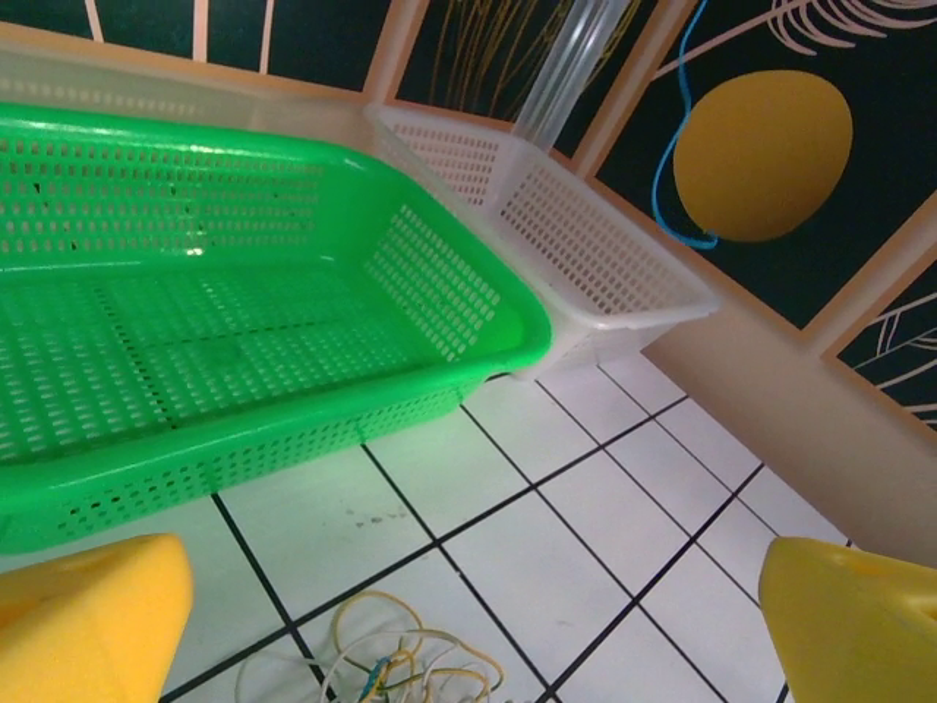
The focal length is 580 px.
### Is the gripper going to be short of the green basket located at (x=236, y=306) even after moving 40 cm in the direction it points?
No

